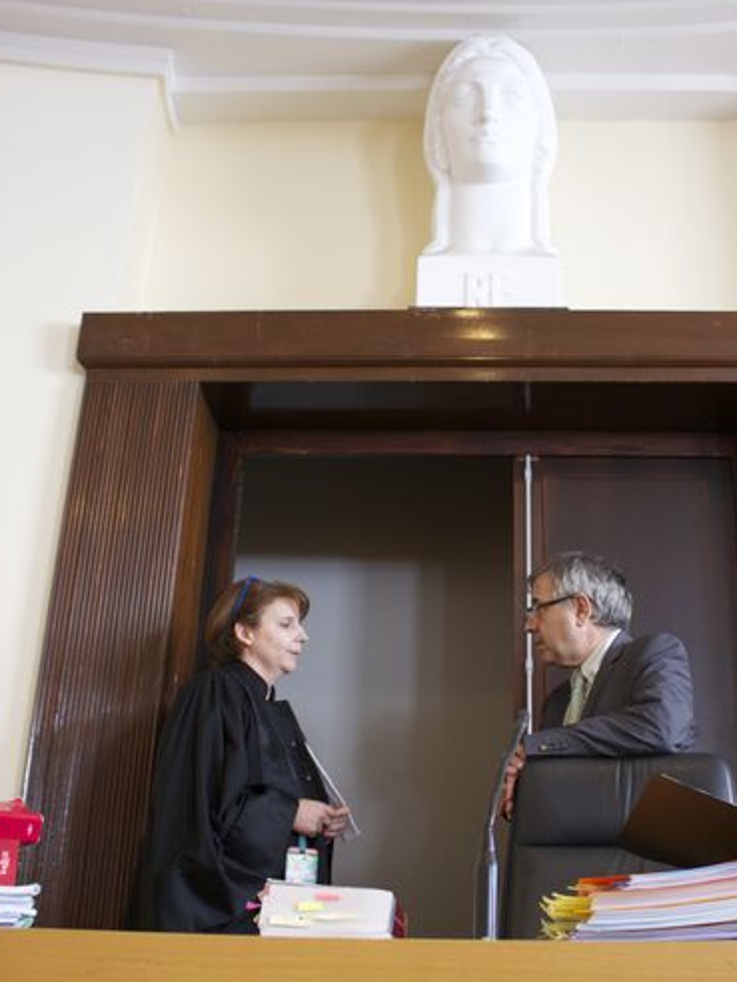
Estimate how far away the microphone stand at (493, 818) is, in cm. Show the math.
Opposite edges: (521, 711), (489, 939)
Real size ≈ 31.0 cm
Size in pixels = sqrt((521 - 489)^2 + (939 - 711)^2) = 230 px
Focal length ≈ 1210 px
Distance from the camera = focal length * real size / size in pixels = 1210 * 31.0 / 230 = 163.1 cm
